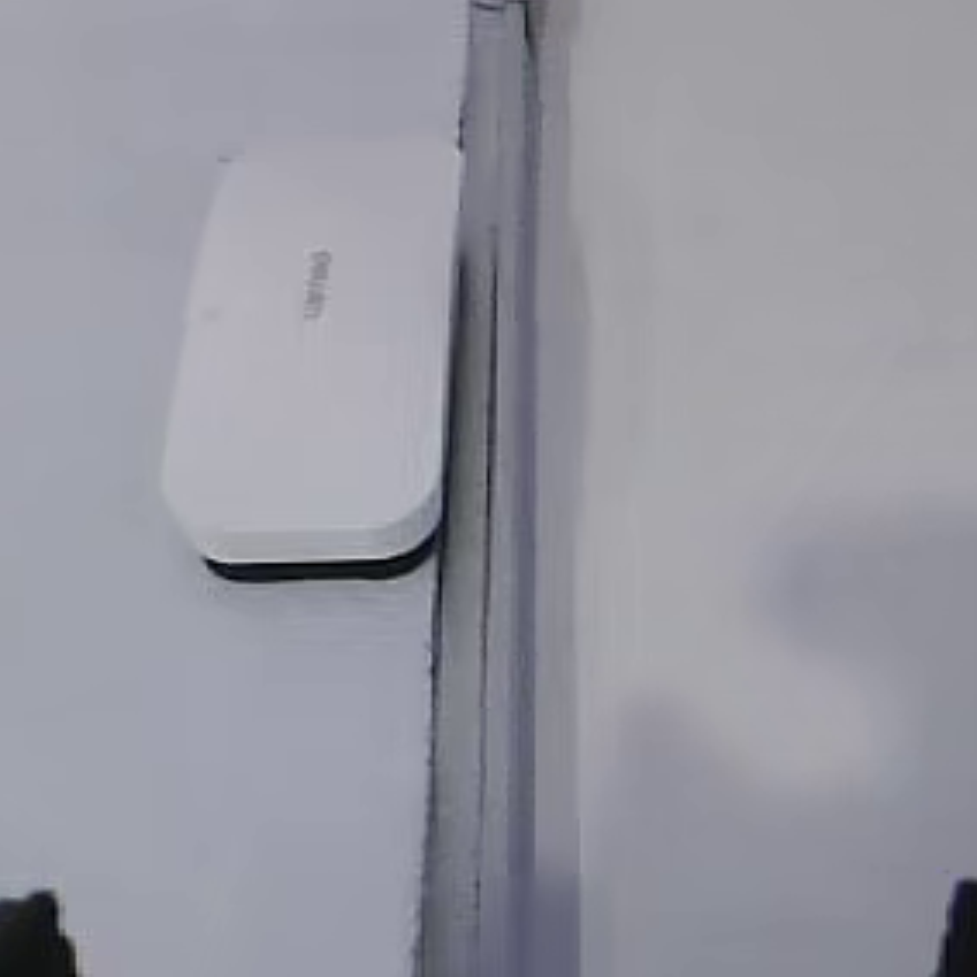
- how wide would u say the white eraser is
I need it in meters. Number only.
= 0.062
